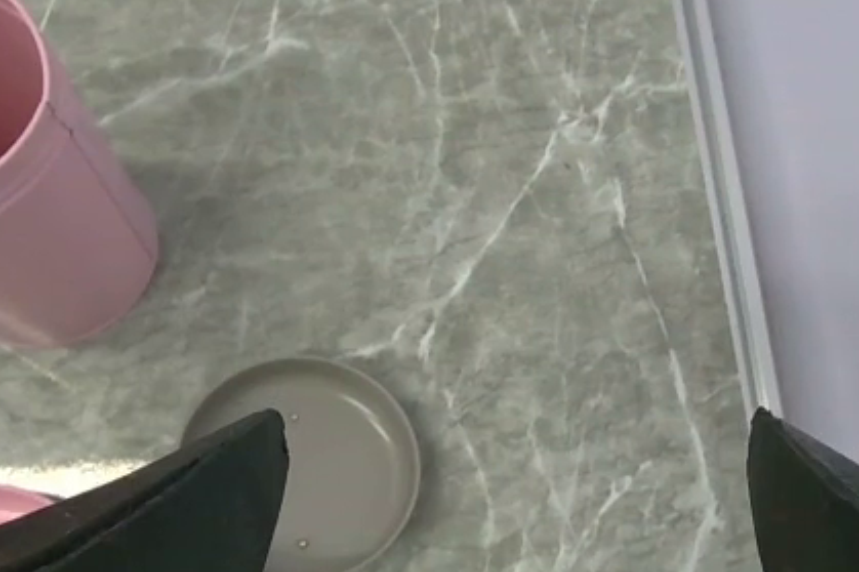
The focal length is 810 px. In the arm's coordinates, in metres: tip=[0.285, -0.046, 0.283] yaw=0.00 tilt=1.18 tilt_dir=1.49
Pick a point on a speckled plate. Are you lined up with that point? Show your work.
Speckled plate: at (353, 474)
Going straight down, the gripper lands at: (428, 523)
Gap right in the image ≈ -0.039 m
Gap up in the image ≈ 0.023 m
Image right, in the arm's axes = (cos(yaw), sin(yaw)) = (cos(0.00), sin(0.00)) = (1.000, 0.000)
Image up, in the arm's axes = (-sin(yaw), cos(yaw)) = (0.000, 1.000)
Move = gap right × image right + gap up × image up = -0.039 × (1.000, 0.000) + 0.023 × (0.000, 1.000) = (-0.039, 0.023) m
Target = tip + move = (0.285, -0.046) + (-0.039, 0.023) = (0.246, -0.023) m
Distance to move = √((-0.039)² + 0.023²) = 0.045 m
Lined up (within 0.02 m)? 0.045 ≥ 0.02, so no
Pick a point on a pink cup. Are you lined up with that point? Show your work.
Pink cup: at (7, 214)
Going straight down, the gripper lands at: (428, 523)
Gap right in the image ≈ -0.159 m
Gap up in the image ≈ 0.094 m
Image right, in the arm's axes = (cos(yaw), sin(yaw)) = (cos(0.00), sin(0.00)) = (1.000, 0.000)
Image up, in the arm's axes = (-sin(yaw), cos(yaw)) = (0.000, 1.000)
Move = gap right × image right + gap up × image up = -0.159 × (1.000, 0.000) + 0.094 × (0.000, 1.000) = (-0.159, 0.094) m
Target = tip + move = (0.285, -0.046) + (-0.159, 0.094) = (0.126, 0.048) m
Distance to move = √((-0.159)² + 0.094²) = 0.185 m
Lined up (within 0.02 m)? 0.185 ≥ 0.02, so no
